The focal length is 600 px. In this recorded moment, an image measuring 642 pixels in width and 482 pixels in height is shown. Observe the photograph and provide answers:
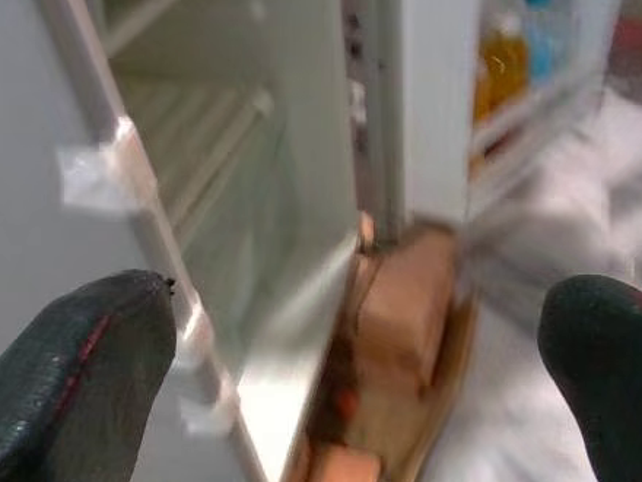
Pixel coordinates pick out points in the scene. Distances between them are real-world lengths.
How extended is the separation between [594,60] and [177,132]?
65.1cm

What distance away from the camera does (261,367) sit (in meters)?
0.671

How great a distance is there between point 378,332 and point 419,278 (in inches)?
3.90

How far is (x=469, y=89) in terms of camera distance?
65.6cm

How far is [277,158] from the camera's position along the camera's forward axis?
0.715m

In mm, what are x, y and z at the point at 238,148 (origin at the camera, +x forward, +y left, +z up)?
(606, 83, 93)

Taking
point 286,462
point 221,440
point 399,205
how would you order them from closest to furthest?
point 221,440 → point 286,462 → point 399,205

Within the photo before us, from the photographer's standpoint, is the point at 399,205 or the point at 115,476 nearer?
the point at 115,476

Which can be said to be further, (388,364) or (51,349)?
(388,364)

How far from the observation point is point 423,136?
72.3cm

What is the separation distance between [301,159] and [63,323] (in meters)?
0.696

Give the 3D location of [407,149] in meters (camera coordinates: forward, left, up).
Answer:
(0.751, -0.109, 0.114)

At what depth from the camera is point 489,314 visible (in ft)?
3.316

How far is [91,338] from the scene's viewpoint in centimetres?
7.0

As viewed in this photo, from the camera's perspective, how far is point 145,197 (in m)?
0.266

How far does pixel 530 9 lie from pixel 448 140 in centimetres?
22.9

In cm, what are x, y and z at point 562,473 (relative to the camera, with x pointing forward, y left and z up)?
(81.1, -33.9, -32.7)

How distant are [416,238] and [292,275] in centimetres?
21.6

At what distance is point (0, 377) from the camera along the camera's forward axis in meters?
0.064

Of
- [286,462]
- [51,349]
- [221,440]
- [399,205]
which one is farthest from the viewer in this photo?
[399,205]

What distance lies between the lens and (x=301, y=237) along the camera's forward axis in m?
0.828

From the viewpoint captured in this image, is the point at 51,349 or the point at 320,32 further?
the point at 320,32

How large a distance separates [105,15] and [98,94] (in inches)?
8.59
